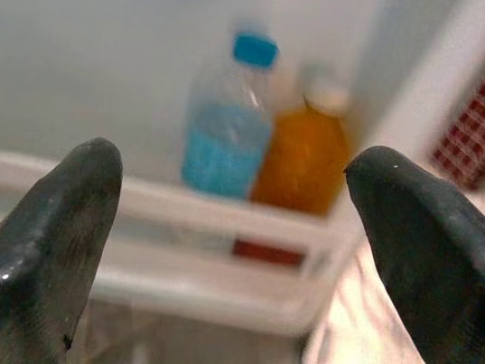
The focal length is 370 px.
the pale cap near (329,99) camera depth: 262 mm
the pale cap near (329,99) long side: 45 mm
